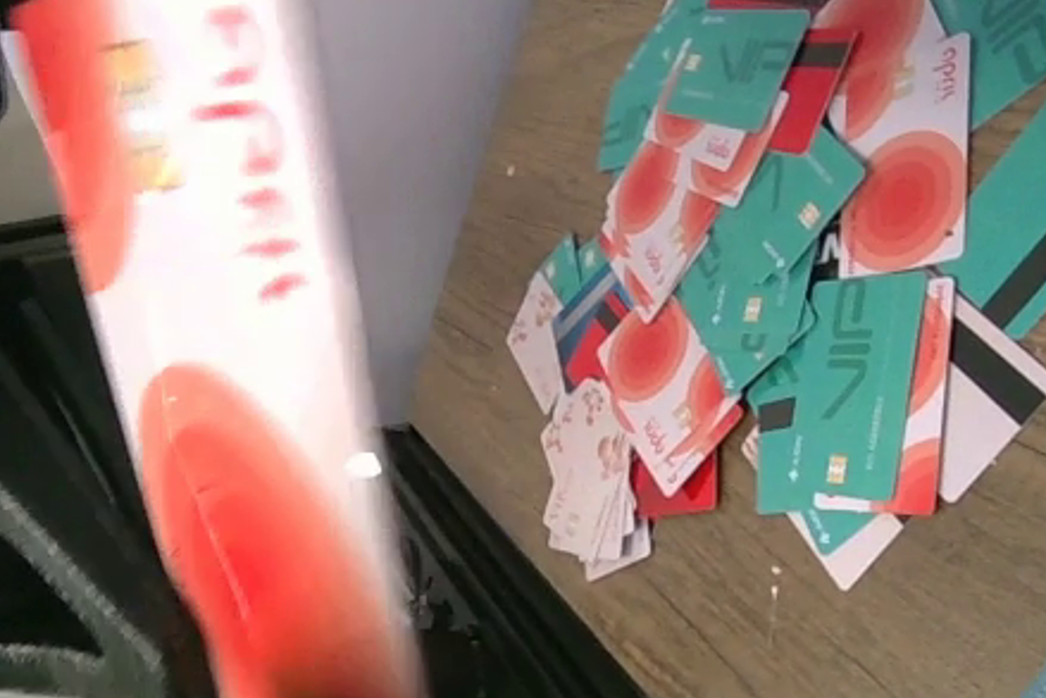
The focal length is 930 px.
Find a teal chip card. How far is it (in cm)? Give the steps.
Position in the image: (742, 51)
Edges: (718, 122), (754, 11)
Size in pixels = √((754 - 718)² + (122 - 11)²) = 117 px
True size ≈ 5.4 cm
Depth = focal length × true size / size in pixels = 930 × 5.4 / 117 = 42.9 cm
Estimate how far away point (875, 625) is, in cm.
33.6
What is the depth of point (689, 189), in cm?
45.4
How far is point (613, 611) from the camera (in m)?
0.470
